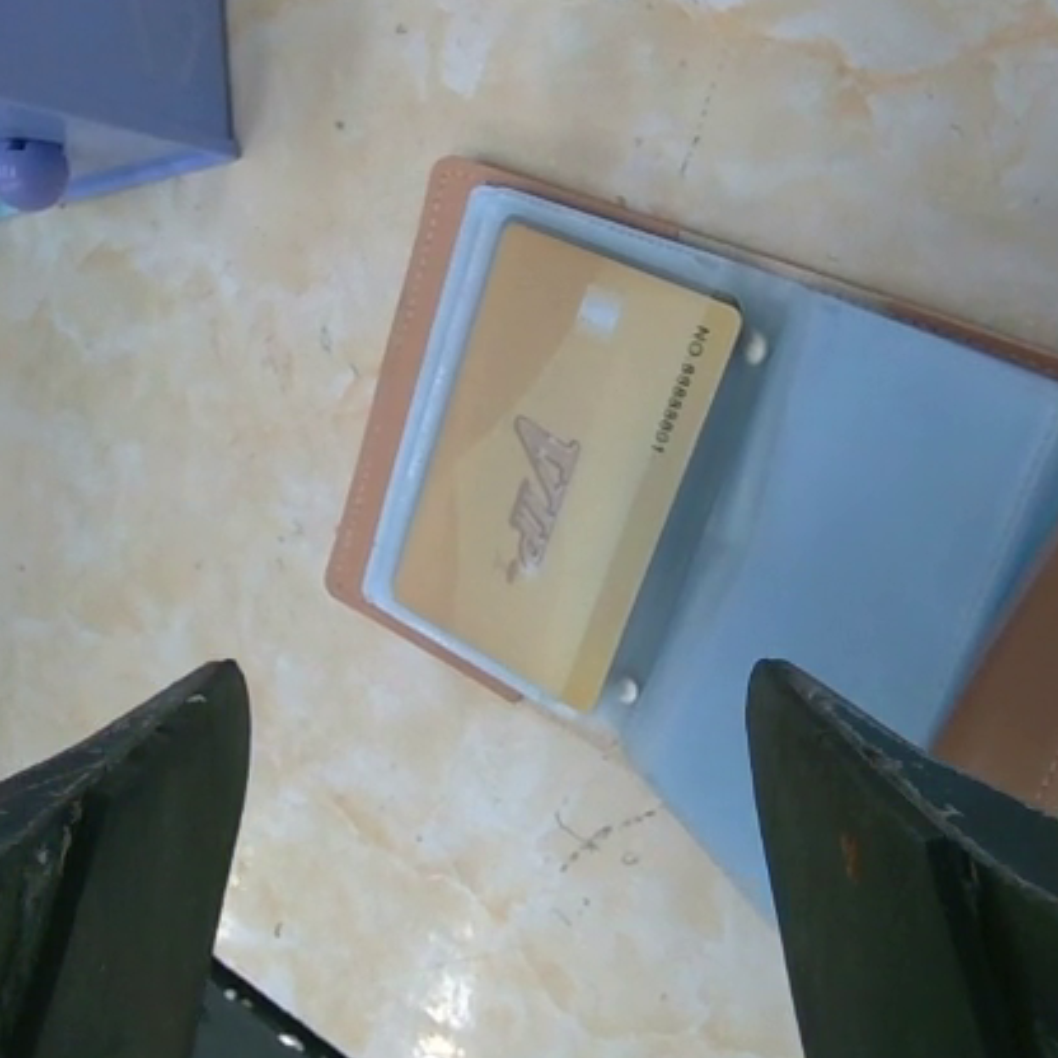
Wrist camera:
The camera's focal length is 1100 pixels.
### What length does the gold credit card at (596, 342) have? Reply in plain English.
Around 0.085 metres, longest side.

### What depth does the camera see the gold credit card at (596, 342) at? Reply in plain English.
0.212 metres.

### how far away is the brown card holder at (1023, 731) from the camera in this shot
Reply in plain English.
It's roughly 0.188 metres from the lens.

